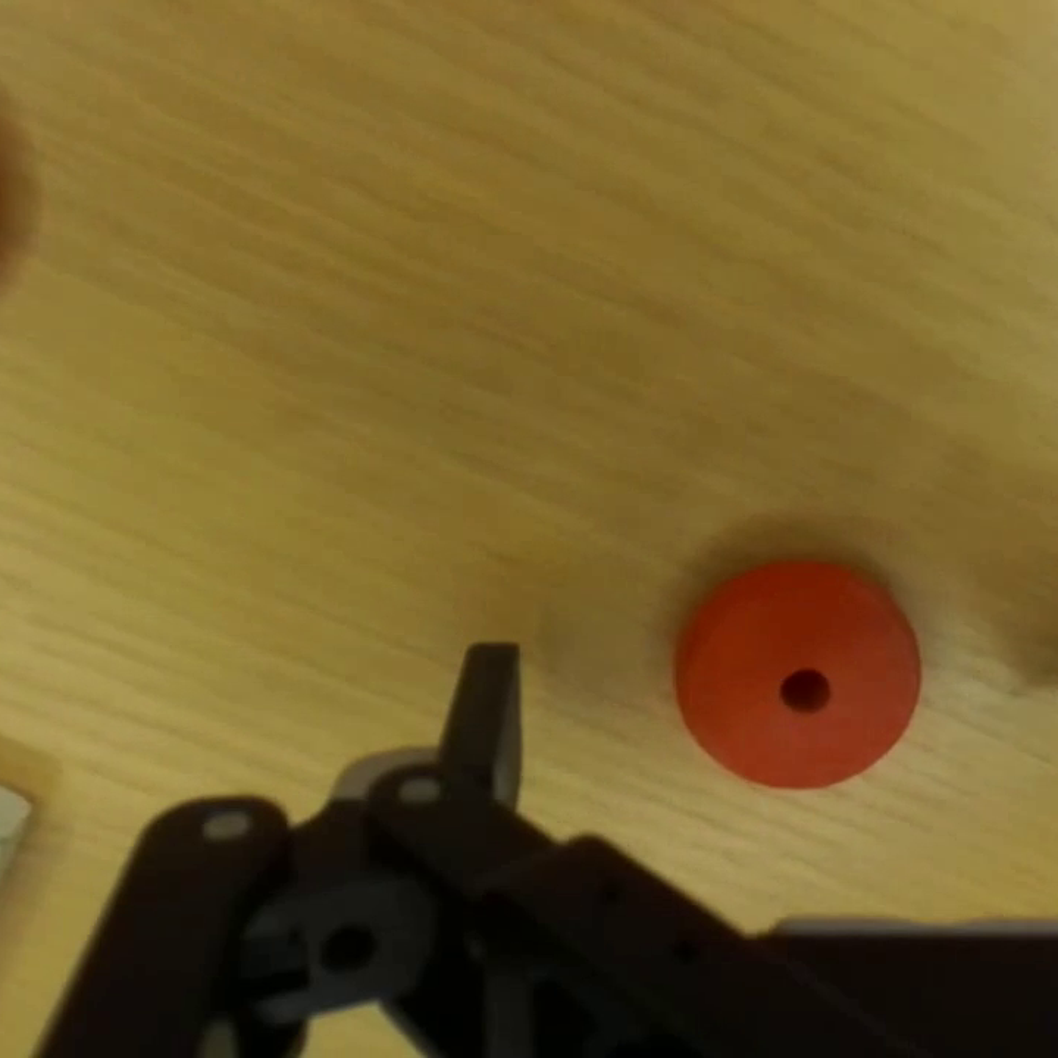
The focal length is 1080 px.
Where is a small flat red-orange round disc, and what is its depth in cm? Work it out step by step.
Location: (797, 647)
Edges: (673, 673), (920, 673)
Apparent span = 920 - 673 = 247 px
Actual span ≈ 3.7 cm
Distance = focal length · actual span / apparent span = 1080 · 3.7 / 247 = 16.2 cm
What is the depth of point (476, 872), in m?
0.10
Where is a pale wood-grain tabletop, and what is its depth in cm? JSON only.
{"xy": [369, 222], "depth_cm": 14.4}
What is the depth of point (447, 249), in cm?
14.6
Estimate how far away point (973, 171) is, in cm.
14.2
